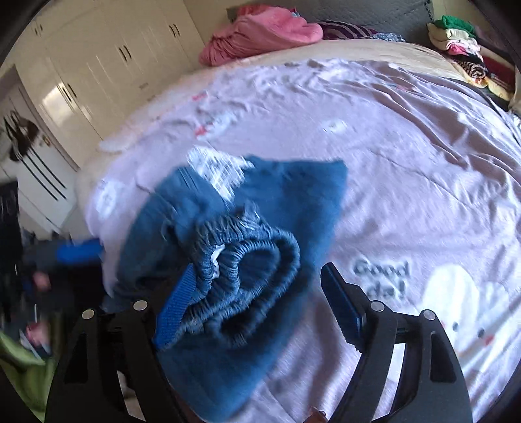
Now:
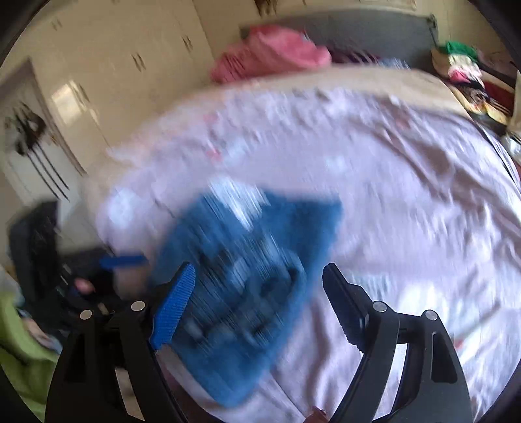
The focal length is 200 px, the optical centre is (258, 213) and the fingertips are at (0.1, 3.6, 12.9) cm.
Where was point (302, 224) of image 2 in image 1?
[299, 196]
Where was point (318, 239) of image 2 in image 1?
[320, 213]
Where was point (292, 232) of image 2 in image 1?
[286, 205]
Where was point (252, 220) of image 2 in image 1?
[234, 188]
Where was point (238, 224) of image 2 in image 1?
[216, 193]
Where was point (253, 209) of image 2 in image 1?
[235, 176]
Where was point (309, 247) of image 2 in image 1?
[309, 224]
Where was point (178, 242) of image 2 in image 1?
[147, 220]
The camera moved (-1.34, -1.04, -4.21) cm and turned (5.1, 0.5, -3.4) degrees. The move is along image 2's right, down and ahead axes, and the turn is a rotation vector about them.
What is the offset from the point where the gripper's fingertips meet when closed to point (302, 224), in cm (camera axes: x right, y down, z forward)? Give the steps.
Same point in image 1: (299, 196)
Lens distortion: small
With the camera's turn undone = (299, 196) rotated by (-5.1, -0.5, 3.4) degrees = (297, 216)
Disparity in y = 216 - 224 = -8 px, too small to triangulate
Depth by eye ~ 20.0 cm
Right of the camera = (x - centre x) * depth / focal length = (302 - 258) * 20.0 / 200 = 4.4 cm
Down from the camera = (y - centre y) * depth / focal length = (224 - 213) * 20.0 / 200 = 1.1 cm
Offset = (right, down, depth) - fingertips = (4.4, 1.1, 20.0) - (0.1, 3.6, 12.9) = (4.3, -2.5, 7.1) cm
Would the fingertips close on that exact spot? no
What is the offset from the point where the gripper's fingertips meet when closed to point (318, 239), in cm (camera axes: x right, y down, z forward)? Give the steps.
Same point in image 1: (320, 213)
Lens distortion: small
With the camera's turn undone = (320, 213) rotated by (-5.1, -0.5, 3.4) degrees = (318, 234)
Disparity in y = 234 - 239 = -5 px, too small to triangulate
Depth by eye ~ 18.7 cm
Right of the camera ~ 5.8 cm
Down from the camera ~ 2.6 cm
Offset = (right, down, depth) - fingertips = (5.8, 2.6, 18.7) - (0.1, 3.6, 12.9) = (5.7, -1.0, 5.8) cm
Would the fingertips close on that exact spot? no
